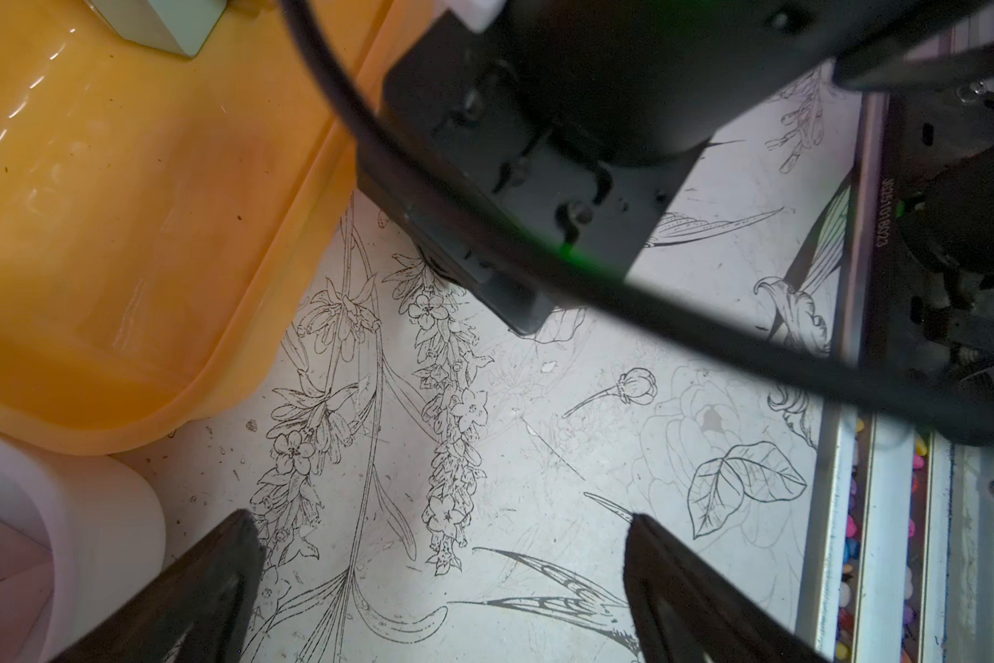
### how far should the hand go to the side and up or down to be in front of the yellow tray seen at (138, 181)
Reply in plain English.
Correction is 7.1 inches left and 2.2 inches up.

### Please report the distance between the lens and the yellow tray seen at (138, 181). Reply in plain English.
About 8.8 inches from the camera.

